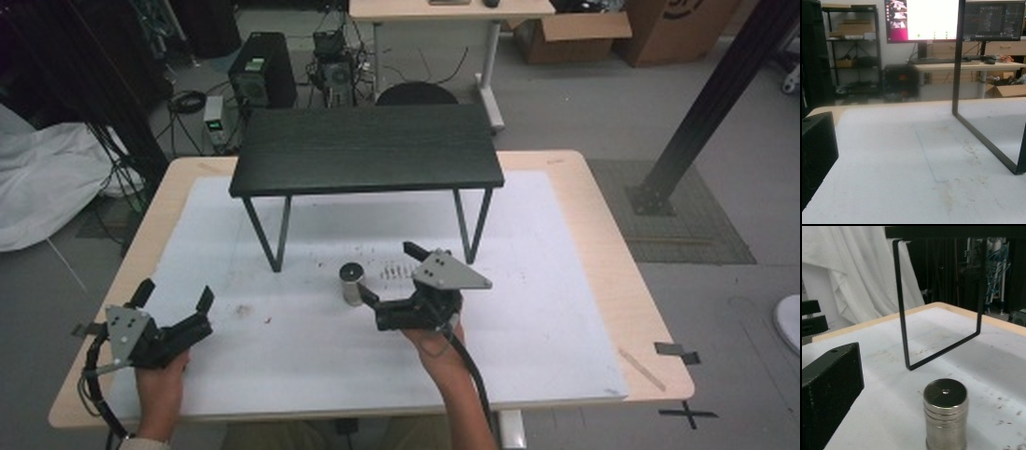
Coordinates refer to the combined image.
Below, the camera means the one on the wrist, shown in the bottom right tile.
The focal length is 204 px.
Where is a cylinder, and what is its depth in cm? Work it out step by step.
Pixel: (945, 413)
Edges: (924, 414), (967, 414)
Size in the image = 967 - 924 = 43 px
Actual size ≈ 3.8 cm
Distance from the camera = focal length · actual size / size in the image = 204 · 3.8 / 43 = 18.0 cm
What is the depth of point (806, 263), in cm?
145.6
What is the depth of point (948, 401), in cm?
17.3
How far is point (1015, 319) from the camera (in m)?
1.61
